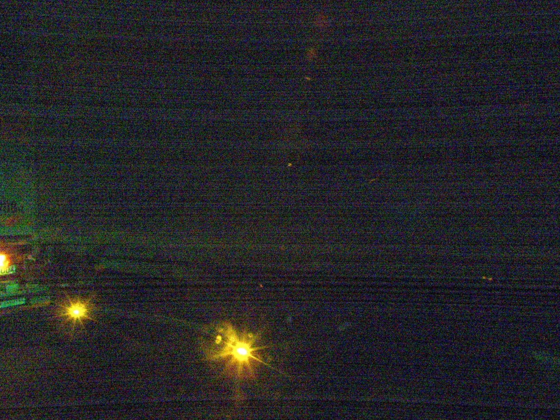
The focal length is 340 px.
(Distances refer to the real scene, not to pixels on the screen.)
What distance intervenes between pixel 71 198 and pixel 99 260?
0.54 m

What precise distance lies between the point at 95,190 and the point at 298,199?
6.01 feet

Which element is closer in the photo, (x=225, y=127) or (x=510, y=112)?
(x=510, y=112)

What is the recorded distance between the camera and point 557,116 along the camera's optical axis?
1246 millimetres

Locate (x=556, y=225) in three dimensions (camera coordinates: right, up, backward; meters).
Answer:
(0.96, -0.05, -1.22)

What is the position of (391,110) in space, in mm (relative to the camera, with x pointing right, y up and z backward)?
(478, 409, -1493)

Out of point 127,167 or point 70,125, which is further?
point 70,125

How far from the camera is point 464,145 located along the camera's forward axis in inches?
55.7

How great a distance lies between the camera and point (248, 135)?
201 centimetres

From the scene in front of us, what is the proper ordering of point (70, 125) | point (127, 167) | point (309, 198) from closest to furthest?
point (309, 198) → point (127, 167) → point (70, 125)

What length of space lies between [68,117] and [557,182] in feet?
11.0

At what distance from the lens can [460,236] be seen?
1326 mm

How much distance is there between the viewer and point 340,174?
5.62 feet

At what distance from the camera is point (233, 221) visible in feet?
6.70

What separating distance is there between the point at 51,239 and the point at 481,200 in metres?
3.29

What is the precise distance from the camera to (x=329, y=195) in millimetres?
1633

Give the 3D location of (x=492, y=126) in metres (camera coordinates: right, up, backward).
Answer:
(0.80, 0.30, -1.32)

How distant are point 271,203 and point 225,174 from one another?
410 millimetres

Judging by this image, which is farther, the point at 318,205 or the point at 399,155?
the point at 318,205

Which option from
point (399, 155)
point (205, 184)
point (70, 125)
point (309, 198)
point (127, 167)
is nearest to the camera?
point (399, 155)

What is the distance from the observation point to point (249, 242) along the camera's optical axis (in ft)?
6.58

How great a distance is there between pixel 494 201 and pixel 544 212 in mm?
159

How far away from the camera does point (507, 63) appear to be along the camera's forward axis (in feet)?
4.16
